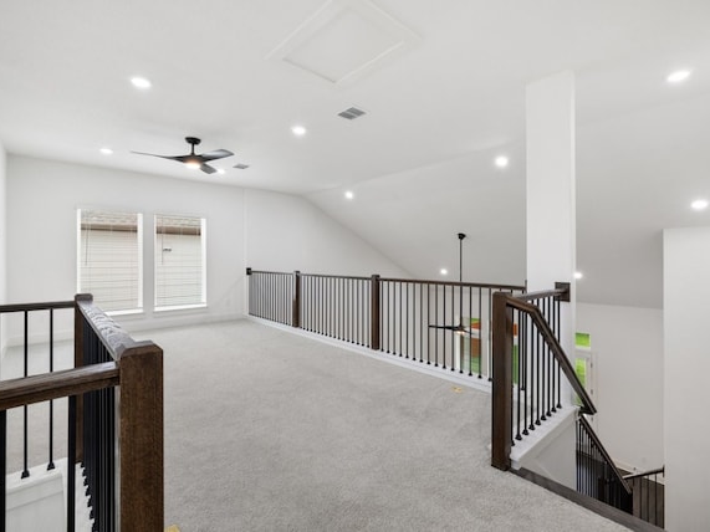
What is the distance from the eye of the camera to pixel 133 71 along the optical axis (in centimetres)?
309

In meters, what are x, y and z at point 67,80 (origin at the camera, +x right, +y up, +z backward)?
(-2.48, 1.61, -3.24)

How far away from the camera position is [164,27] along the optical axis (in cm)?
251

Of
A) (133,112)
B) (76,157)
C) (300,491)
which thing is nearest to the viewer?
(300,491)

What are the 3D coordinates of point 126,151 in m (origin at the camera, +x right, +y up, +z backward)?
(-3.19, 1.61, -5.22)

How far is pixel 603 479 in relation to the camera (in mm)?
3970

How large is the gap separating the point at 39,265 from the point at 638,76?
7.71 metres

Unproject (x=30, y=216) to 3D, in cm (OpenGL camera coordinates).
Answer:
(-478, 72, -553)

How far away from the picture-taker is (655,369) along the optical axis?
7.02m

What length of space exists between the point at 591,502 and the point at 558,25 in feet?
9.58

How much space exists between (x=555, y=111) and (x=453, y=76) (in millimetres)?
908

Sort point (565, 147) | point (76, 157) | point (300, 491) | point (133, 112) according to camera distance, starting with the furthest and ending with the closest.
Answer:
point (76, 157) > point (133, 112) > point (565, 147) > point (300, 491)

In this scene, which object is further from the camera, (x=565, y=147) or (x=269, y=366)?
(x=269, y=366)

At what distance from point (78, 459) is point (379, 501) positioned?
1815mm

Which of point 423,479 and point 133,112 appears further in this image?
point 133,112

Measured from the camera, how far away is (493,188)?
5.75 m

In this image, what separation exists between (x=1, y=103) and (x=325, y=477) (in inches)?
183

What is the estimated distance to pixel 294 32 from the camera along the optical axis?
2.54 metres

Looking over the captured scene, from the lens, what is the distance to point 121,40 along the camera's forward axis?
2649 millimetres

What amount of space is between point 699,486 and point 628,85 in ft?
17.8

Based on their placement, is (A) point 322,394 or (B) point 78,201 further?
(B) point 78,201

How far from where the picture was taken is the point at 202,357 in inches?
189

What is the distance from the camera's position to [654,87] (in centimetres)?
325
